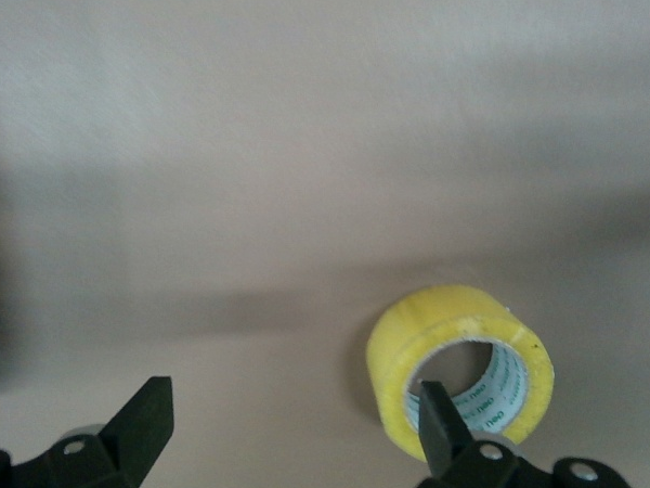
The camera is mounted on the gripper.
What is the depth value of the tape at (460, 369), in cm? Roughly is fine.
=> 31 centimetres
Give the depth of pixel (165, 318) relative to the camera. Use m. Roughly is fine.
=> 0.28 metres
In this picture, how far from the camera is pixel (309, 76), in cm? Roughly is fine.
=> 25 centimetres
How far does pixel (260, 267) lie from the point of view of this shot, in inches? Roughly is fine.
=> 11 inches
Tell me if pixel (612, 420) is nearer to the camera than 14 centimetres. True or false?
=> false
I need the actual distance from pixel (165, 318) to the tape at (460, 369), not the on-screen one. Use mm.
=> 213 millimetres
